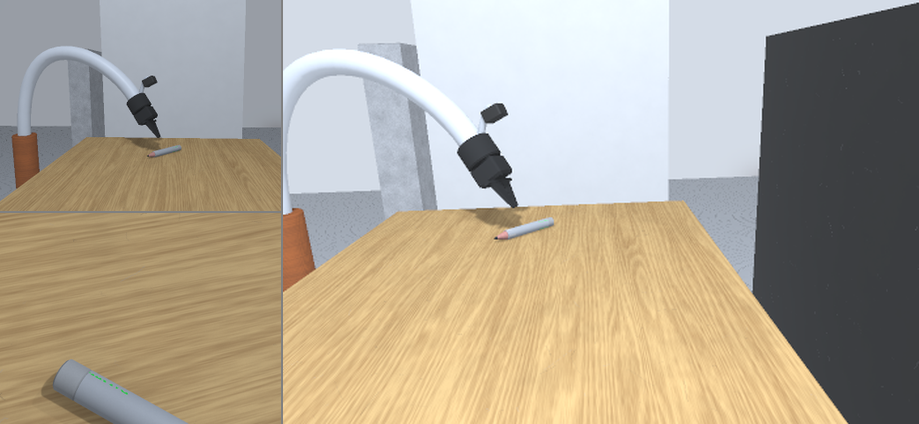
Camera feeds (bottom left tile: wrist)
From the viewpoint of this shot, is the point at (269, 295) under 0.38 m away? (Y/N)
Y.
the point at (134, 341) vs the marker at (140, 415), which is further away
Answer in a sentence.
It's the point at (134, 341).
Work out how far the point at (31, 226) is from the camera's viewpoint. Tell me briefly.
0.270 m, roughly.
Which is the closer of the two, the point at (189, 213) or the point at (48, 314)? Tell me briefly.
The point at (48, 314), I think.
